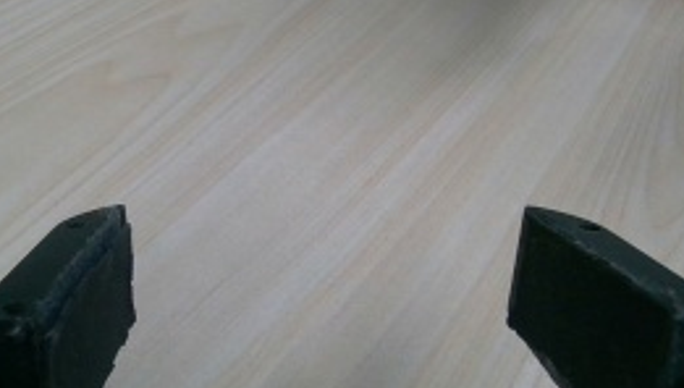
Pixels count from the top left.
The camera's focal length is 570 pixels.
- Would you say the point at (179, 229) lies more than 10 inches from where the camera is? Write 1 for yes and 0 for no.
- 0
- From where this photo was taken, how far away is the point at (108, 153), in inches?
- 7.2 inches, roughly.
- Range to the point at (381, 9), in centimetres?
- About 25.2 centimetres from the camera.
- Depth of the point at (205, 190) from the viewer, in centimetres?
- Somewhere near 18.0 centimetres.
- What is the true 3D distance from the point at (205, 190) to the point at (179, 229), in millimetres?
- Close to 17 millimetres.
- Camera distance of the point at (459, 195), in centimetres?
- Estimated at 19.6 centimetres.
